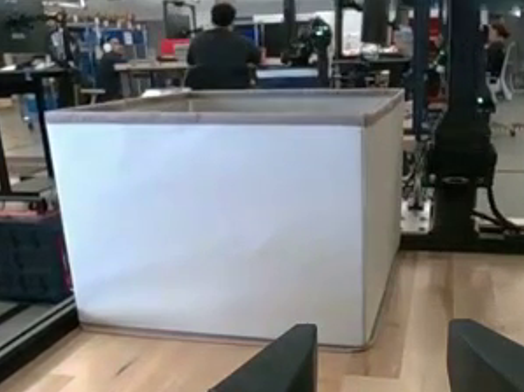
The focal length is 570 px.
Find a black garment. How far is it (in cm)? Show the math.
Position in the image: (221, 58)
Endpoints: (188, 58), (260, 58)
Span in the image = 260 - 188 = 72 px
Actual span ≈ 45.3 cm
Distance from the camera = focal length * actual span / span in the image = 570 * 45.3 / 72 = 358.6 cm
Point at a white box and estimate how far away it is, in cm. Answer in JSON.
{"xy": [230, 188], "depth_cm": 47.7}
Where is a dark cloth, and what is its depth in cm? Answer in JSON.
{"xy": [109, 81], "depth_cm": 441.3}
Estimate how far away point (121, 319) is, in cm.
55.2
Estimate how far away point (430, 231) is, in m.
0.763
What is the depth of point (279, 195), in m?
0.472
